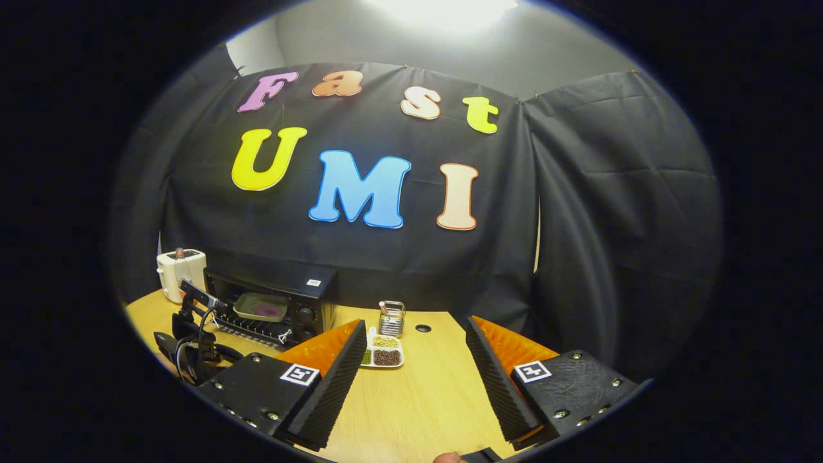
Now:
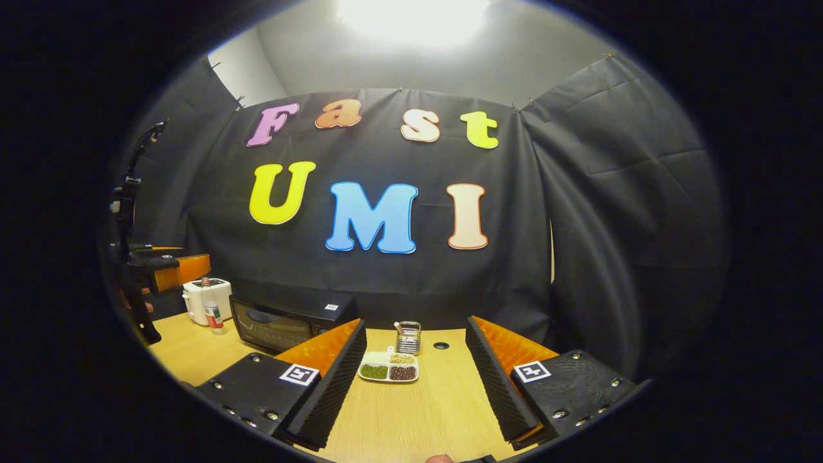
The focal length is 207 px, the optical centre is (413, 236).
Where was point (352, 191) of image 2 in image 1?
[342, 160]
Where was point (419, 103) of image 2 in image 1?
[423, 81]
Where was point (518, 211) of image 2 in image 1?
[509, 198]
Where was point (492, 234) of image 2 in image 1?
[481, 217]
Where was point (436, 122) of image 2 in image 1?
[437, 101]
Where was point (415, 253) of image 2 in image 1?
[401, 228]
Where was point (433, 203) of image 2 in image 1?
[425, 180]
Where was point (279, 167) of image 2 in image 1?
[268, 132]
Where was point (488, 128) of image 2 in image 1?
[489, 114]
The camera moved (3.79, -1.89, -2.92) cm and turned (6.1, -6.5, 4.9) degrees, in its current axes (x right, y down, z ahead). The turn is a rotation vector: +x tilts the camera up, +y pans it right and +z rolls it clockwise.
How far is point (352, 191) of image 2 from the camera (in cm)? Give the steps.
In image 1: (342, 160)
Lens distortion: too large to triangulate
Depth ≈ 76.2 cm
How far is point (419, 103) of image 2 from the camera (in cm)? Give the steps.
In image 1: (423, 81)
Lens distortion: too large to triangulate
Depth ≈ 87.0 cm
